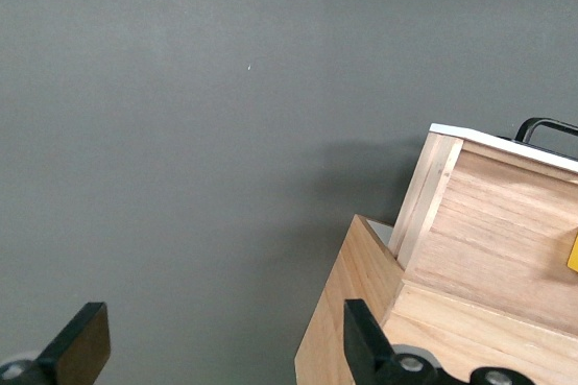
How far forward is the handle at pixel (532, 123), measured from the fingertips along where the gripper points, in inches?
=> 9.5 inches
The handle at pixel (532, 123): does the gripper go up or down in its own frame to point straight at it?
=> up
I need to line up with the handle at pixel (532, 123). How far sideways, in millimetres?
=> 286 millimetres to the right
